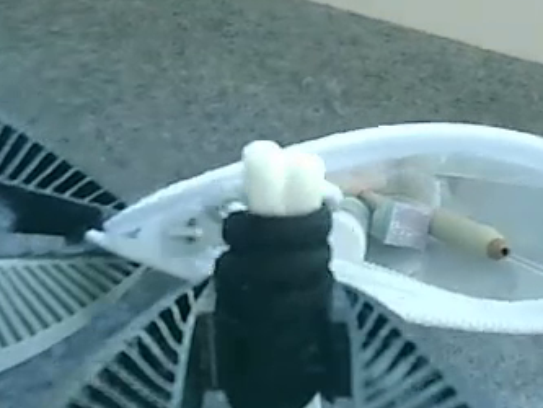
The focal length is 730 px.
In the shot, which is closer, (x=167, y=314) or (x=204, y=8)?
(x=167, y=314)

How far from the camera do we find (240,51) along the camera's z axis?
465 mm

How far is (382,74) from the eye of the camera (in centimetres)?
45.7

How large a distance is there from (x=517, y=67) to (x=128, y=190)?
270mm

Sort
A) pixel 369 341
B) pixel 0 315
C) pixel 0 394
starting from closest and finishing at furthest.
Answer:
pixel 369 341, pixel 0 315, pixel 0 394

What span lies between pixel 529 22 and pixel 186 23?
0.225 meters

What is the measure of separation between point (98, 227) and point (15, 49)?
0.301m

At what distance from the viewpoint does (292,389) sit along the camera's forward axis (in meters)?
0.119

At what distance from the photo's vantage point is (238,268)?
0.116 meters

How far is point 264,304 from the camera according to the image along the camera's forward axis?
0.115 meters

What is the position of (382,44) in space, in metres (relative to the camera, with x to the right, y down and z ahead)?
(0.074, -0.106, 0.482)

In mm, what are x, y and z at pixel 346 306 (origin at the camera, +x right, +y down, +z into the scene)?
(12, 16, 119)

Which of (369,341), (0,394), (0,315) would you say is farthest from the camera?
(0,394)

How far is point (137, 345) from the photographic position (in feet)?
0.359

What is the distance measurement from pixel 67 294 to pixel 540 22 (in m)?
0.394

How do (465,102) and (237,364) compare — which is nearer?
(237,364)

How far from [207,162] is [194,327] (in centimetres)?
27.3

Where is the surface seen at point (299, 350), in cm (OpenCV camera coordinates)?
(0.4, 2.3, 11.7)

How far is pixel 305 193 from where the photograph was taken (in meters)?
0.117

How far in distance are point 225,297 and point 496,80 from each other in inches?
15.25

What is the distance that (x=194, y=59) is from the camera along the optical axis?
1.492 feet

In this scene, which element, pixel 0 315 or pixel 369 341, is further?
pixel 0 315

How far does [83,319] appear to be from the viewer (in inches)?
6.44
